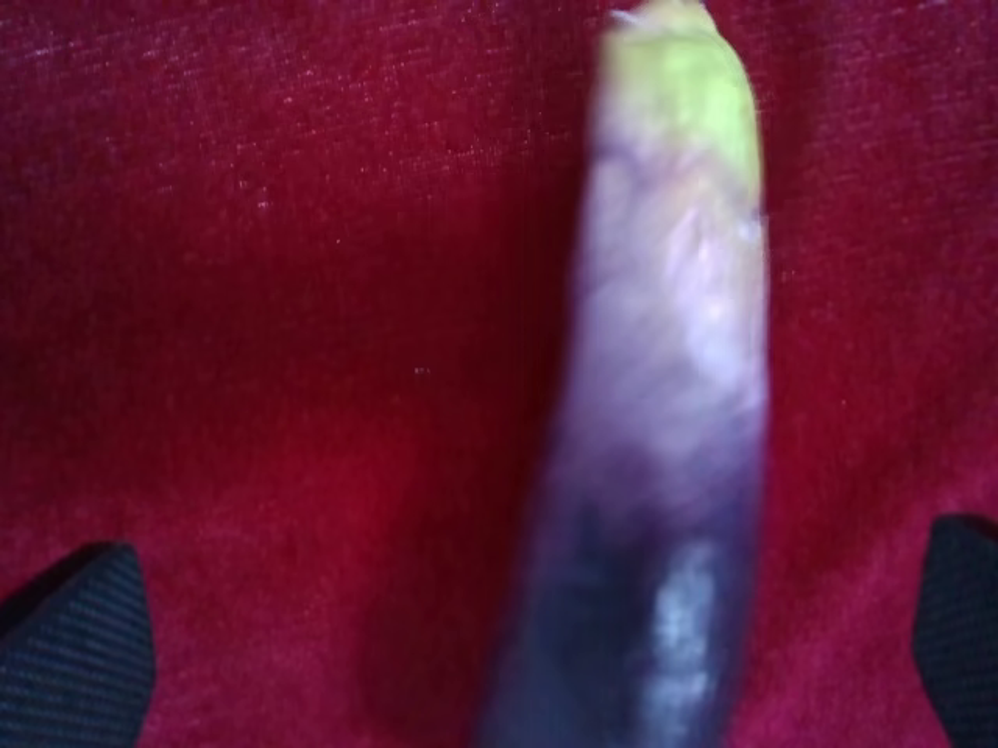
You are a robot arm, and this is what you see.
**Question:** how much do i slide the jaws over and up or down so they're lined up on the eggplant at (671, 390)
[meters]
**Answer:** right by 0.026, up by 0.004

**Question:** Estimate how far from the lens the eggplant at (671, 390) is. [meters] Number only.
**Answer:** 0.167

